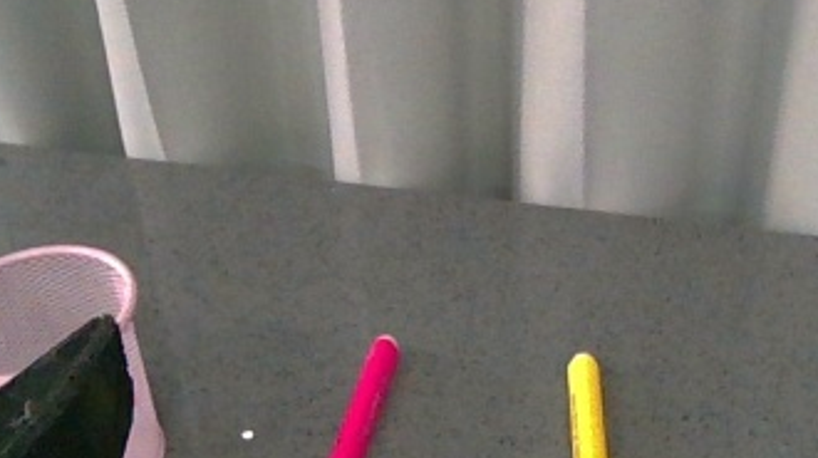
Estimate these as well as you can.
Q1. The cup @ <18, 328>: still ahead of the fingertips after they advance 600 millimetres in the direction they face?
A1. no

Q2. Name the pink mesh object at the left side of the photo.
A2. a pen holder

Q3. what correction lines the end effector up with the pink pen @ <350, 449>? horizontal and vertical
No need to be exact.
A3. left by 50 millimetres; down by 297 millimetres

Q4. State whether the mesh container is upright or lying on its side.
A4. The mesh container is standing upright.

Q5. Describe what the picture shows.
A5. A pink marker and a yellow marker lie on a speckled gray surface near a pink mesh holder, with a pale curtain behind and a dark gripper finger at the lower left.

